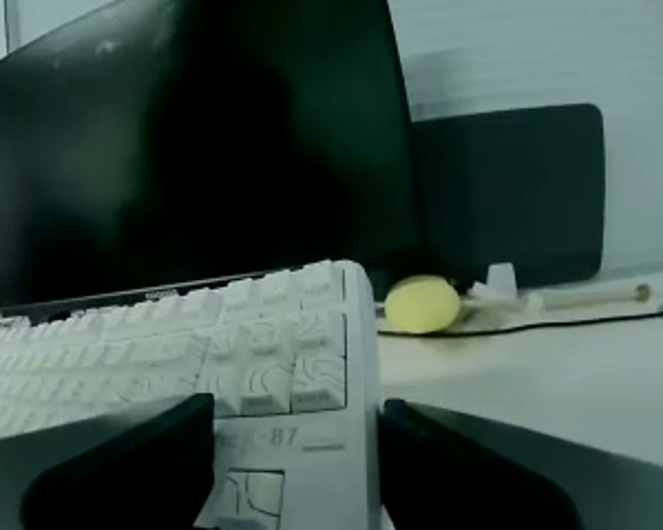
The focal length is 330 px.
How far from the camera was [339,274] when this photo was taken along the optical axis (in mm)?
119

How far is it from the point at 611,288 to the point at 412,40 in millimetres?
442

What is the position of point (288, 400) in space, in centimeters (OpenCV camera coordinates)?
(-1.3, 4.1, 9.7)

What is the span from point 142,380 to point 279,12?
35.0 cm

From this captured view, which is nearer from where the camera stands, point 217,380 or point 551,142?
point 217,380

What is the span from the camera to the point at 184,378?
0.106 metres

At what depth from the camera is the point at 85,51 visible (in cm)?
28.4

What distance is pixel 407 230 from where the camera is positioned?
0.351 meters

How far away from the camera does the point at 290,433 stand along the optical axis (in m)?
0.091

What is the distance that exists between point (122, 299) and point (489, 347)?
17.17 inches

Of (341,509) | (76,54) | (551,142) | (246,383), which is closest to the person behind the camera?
(341,509)

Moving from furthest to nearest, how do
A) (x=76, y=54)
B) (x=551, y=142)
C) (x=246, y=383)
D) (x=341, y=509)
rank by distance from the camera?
(x=551, y=142)
(x=76, y=54)
(x=246, y=383)
(x=341, y=509)

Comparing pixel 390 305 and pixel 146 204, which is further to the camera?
pixel 390 305

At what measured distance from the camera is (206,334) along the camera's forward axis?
0.113 meters

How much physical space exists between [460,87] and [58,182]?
543mm

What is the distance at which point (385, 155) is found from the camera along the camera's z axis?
330 millimetres

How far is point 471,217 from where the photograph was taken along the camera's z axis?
0.418m

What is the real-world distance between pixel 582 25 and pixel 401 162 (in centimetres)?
36.1

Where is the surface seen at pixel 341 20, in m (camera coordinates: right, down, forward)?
(0.014, -0.246, 0.291)

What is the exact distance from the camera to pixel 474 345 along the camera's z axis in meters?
0.372

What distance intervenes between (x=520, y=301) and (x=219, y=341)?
399 mm

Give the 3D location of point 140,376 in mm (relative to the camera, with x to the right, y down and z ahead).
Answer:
(-70, 42, 110)

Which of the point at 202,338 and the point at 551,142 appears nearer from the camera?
the point at 202,338
